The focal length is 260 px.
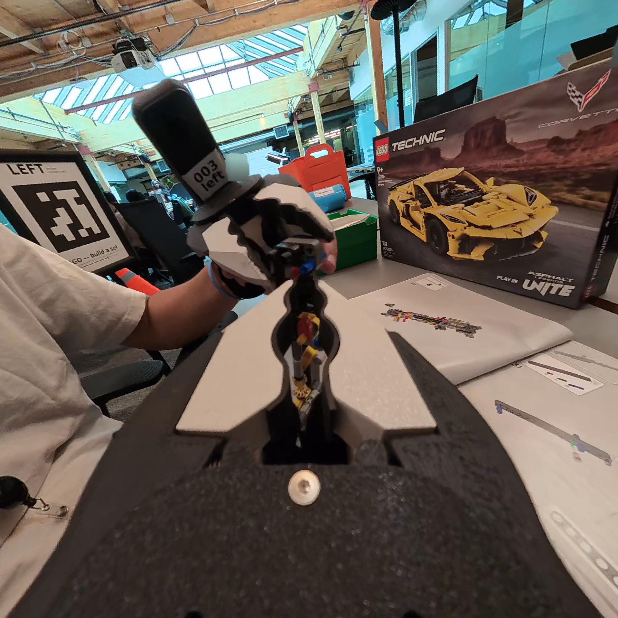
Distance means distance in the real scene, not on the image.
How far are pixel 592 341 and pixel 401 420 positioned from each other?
37.3 cm

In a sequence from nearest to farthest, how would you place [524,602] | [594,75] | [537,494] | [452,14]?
[524,602], [537,494], [594,75], [452,14]

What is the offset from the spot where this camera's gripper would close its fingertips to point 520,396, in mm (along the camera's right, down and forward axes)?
(208, 101, 101)

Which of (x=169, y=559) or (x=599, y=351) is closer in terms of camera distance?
(x=169, y=559)

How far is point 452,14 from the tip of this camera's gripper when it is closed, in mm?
6629

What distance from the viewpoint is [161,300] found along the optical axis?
43.3 cm

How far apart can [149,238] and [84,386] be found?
993 millimetres

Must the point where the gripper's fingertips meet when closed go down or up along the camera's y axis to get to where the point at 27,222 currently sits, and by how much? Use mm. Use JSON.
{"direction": "up", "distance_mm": 176}

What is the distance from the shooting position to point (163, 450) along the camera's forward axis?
60 millimetres

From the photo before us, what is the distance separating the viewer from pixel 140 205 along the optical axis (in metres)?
1.37

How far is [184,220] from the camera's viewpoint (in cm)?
421.8

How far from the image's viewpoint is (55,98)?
4889 mm

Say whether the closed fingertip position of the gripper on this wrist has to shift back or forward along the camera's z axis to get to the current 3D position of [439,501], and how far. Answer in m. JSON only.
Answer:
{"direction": "back", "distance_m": 0.105}

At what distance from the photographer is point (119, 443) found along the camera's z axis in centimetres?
6.1

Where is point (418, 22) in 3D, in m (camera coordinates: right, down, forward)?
(2.047, -5.364, 4.857)

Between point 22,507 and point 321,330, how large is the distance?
394 mm

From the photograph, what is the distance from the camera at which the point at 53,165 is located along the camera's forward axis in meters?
0.64

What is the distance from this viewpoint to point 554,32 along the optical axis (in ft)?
10.23

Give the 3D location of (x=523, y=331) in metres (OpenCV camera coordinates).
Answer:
(0.258, 0.027, 0.313)

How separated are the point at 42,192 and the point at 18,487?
0.67 metres

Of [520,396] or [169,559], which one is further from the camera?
[520,396]

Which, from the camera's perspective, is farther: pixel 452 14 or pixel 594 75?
pixel 452 14

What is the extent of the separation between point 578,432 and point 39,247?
64.0 cm

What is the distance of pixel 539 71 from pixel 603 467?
5282mm

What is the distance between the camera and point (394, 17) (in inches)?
87.25

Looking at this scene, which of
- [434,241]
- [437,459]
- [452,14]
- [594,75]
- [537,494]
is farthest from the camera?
[452,14]

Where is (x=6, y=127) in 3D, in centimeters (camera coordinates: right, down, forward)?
(-522.8, -314.5, 448.7)
